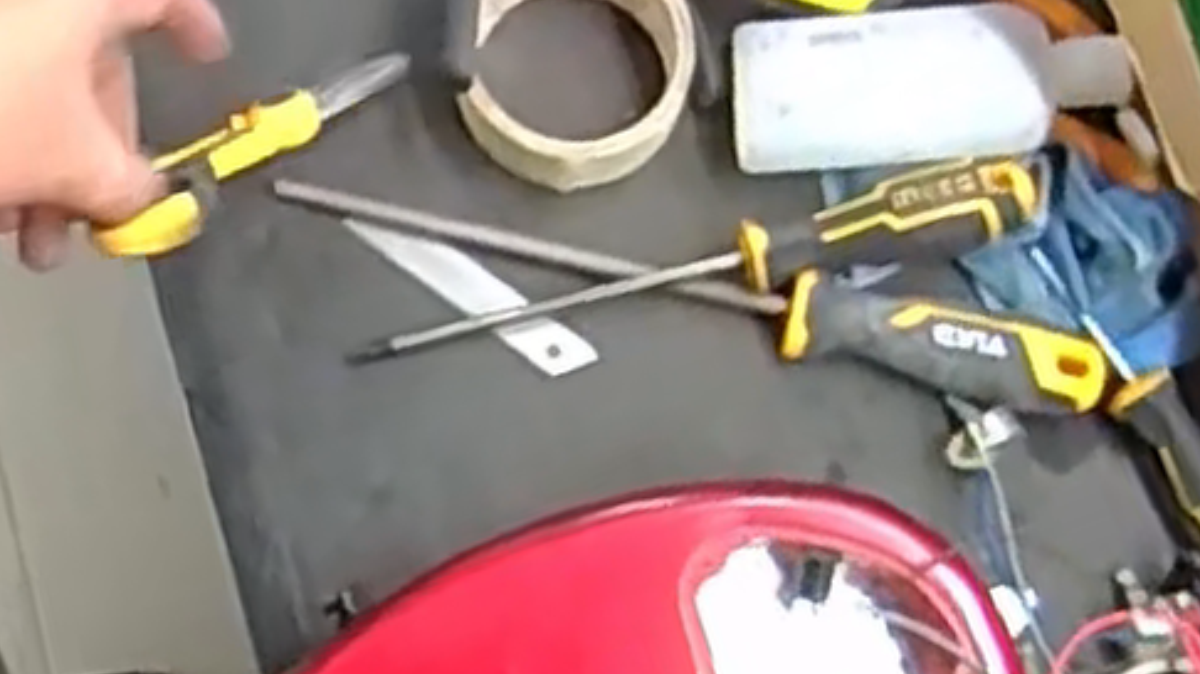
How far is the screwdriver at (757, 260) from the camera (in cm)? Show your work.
Edge pixels: (354, 356), (1041, 216)
True size across the line of sight ≈ 25.7 cm
Apparent size = √((1041 - 354)² + (356 - 216)²) = 701 px
Focal length ≈ 1790 px
Depth = focal length · true size / apparent size = 1790 · 25.7 / 701 = 65.6 cm
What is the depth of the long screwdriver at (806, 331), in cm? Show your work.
Edge pixels: (403, 336), (1125, 399)
True size across the line of sight ≈ 26.7 cm
Apparent size = √((1125 - 403)² + (399 - 336)²) = 725 px
Depth = focal length · true size / apparent size = 1790 · 26.7 / 725 = 65.9 cm
